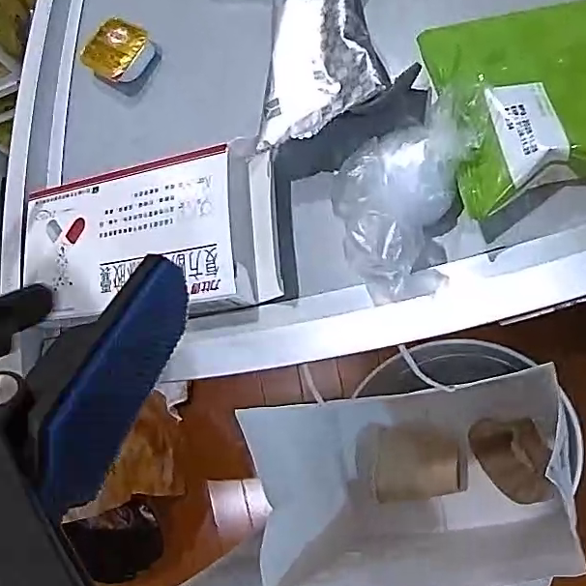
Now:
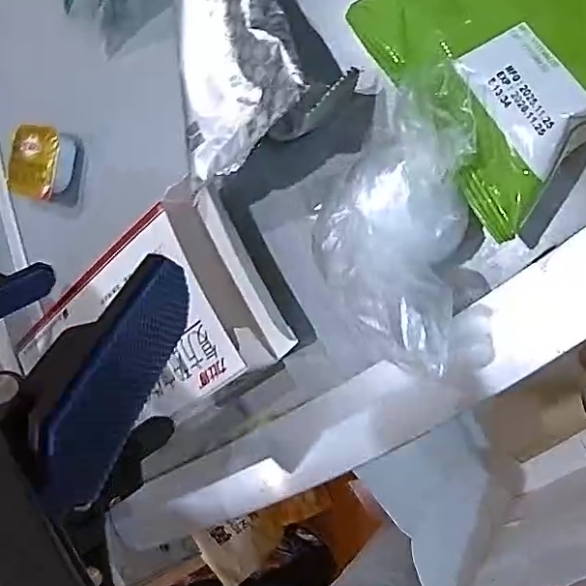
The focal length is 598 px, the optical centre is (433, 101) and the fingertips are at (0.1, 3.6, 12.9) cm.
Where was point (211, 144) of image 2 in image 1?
[286, 118]
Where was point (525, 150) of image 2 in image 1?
[512, 161]
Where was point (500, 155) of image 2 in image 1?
[493, 160]
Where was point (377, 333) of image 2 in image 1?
[362, 249]
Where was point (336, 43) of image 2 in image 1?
[399, 62]
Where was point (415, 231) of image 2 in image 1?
[416, 191]
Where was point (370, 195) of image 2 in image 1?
[394, 154]
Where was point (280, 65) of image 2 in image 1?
[363, 68]
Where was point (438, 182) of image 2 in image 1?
[445, 162]
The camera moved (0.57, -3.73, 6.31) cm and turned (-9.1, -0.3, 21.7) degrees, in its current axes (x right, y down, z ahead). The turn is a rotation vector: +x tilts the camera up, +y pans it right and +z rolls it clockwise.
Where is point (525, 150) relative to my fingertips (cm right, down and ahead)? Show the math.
Match in image 1: (512, 161)
Lens distortion: small
Without the rotation = (512, 161) rotated by (9.1, 0.3, -21.7) degrees = (514, 34)
Shift in y = 34 - 150 = -116 px
Pixels from centre = 34 - 101 = -67 px
Depth = (focal length * move down - pixels from centre * move ahead) / shift = (598 * (-3.73) - (-67) * 6.31) / (-116) = (-2230.54 - (-422.77)) / (-116) = -1807.77 / (-116) = 15.6 cm
Right of the camera = (x - centre x) * depth / focal length = (525 - 433) * 15.6 / 598 = 2.4 cm
Down from the camera = (y - centre y) * depth / focal length = (150 - 101) * 15.6 / 598 = 1.3 cm
From the fingertips = (right, down, depth) - fingertips = (2.4, 1.3, 15.6) - (0.1, 3.6, 12.9) = (2.3, -2.3, 2.7) cm
Between the fingers? no
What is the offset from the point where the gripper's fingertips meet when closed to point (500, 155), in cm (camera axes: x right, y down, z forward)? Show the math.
Match in image 1: (493, 160)
Lens distortion: small
Without the rotation = (493, 160) rotated by (9.1, 0.3, -21.7) degrees = (496, 40)
Shift in y = 40 - 155 = -115 px
Pixels from centre = 40 - 101 = -61 px
Depth = (focal length * move down - pixels from centre * move ahead) / shift = (598 * (-3.73) - (-61) * 6.31) / (-115) = (-2230.54 - (-384.91)) / (-115) = -1845.63 / (-115) = 16.0 cm
Right of the camera = (x - centre x) * depth / focal length = (500 - 433) * 16.0 / 598 = 1.8 cm
Down from the camera = (y - centre y) * depth / focal length = (155 - 101) * 16.0 / 598 = 1.4 cm
From the fingertips = (right, down, depth) - fingertips = (1.8, 1.4, 16.0) - (0.1, 3.6, 12.9) = (1.7, -2.2, 3.1) cm
Between the fingers? no
